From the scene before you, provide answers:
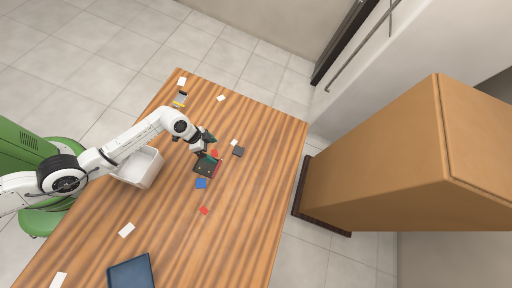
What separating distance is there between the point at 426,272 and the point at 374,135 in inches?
50.87

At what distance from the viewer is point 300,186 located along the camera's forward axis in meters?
1.79

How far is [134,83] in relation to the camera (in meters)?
1.90

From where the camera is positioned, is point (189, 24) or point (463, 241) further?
point (189, 24)

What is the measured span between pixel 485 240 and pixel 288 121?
4.856ft

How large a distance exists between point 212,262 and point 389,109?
1154mm

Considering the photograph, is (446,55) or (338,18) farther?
(338,18)

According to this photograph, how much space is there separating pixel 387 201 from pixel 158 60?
7.541ft

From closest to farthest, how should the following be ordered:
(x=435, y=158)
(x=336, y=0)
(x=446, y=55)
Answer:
(x=435, y=158)
(x=446, y=55)
(x=336, y=0)

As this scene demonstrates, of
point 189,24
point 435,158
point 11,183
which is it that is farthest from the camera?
point 189,24

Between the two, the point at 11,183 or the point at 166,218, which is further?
the point at 166,218

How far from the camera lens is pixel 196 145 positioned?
0.72 m

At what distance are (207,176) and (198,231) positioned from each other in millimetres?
249

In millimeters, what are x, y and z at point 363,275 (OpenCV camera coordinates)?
(902, 1104, 1657)

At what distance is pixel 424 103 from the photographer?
844mm

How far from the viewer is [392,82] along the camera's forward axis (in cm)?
133.1

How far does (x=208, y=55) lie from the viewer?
2.24m

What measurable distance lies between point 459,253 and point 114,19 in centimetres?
371.5

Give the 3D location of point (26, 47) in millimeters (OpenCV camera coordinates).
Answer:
(-2100, -883, 1806)

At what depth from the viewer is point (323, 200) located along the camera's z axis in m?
1.34

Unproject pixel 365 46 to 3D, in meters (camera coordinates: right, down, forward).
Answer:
(0.785, -0.699, 1.416)

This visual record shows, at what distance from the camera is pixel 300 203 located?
5.592 feet

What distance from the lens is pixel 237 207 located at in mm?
960
